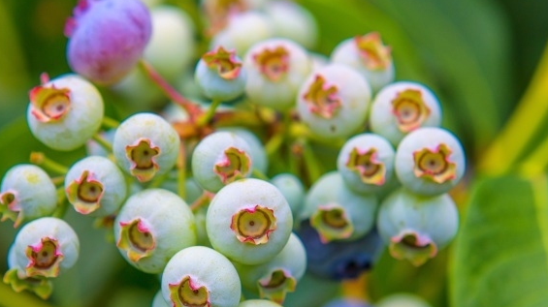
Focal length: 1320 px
The physical width of the unripe white blueberry at [249, 221] comes out to 0.4 in.
